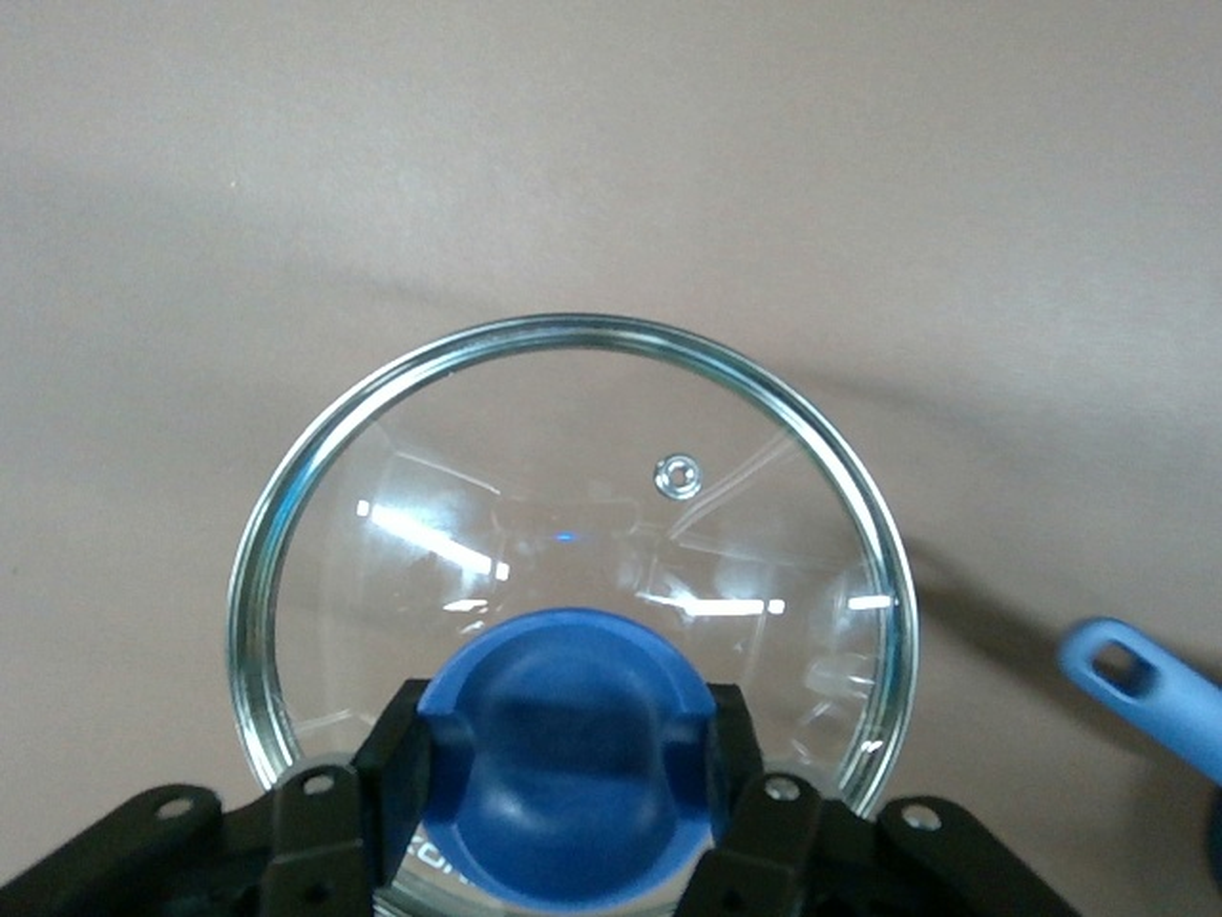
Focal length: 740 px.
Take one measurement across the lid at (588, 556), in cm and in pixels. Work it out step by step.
Physical size ≈ 17.0 cm
Edge pixels: (241, 542), (907, 570)
Apparent size = sqrt((907 - 241)^2 + (570 - 542)^2) = 667 px
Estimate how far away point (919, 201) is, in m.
0.33
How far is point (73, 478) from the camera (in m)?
0.39
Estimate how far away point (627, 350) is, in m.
0.19
